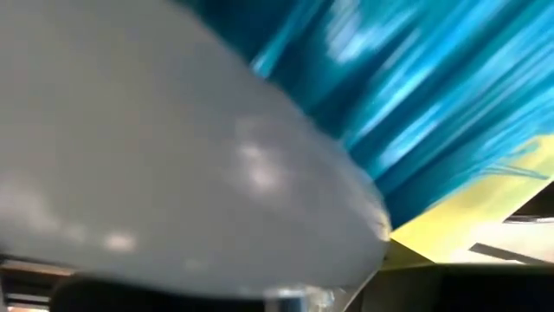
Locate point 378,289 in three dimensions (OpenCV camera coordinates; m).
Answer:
(0.019, 0.026, 0.054)

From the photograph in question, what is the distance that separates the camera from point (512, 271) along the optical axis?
35 mm

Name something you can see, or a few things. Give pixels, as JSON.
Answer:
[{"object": "blue dish brush", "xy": [407, 95]}]

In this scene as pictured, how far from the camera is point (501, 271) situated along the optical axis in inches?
1.39

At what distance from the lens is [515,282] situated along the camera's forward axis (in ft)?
0.12

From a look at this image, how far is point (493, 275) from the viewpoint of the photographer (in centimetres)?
3.5

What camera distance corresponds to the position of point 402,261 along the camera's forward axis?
2.30 inches

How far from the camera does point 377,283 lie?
0.177ft

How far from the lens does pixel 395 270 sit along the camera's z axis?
50 mm

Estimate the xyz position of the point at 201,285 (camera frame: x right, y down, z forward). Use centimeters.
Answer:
(-1.0, 1.7, 3.5)

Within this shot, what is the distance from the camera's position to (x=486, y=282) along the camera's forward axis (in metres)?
0.04
